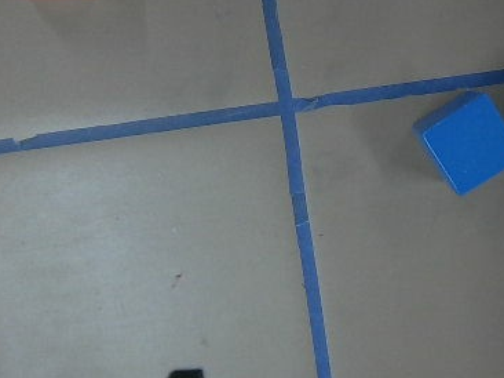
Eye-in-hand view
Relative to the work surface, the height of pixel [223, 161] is 0 cm.
